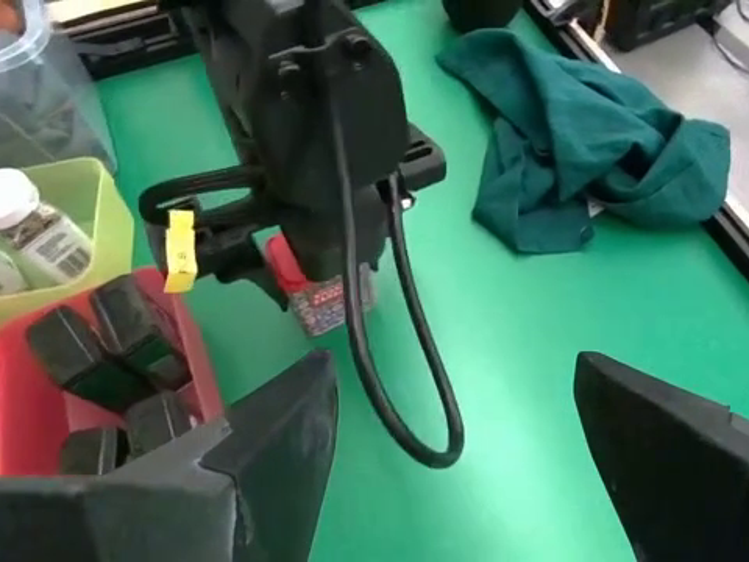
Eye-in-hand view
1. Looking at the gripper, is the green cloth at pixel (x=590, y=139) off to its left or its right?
Right
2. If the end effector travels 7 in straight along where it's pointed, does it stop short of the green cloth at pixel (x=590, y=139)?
Yes
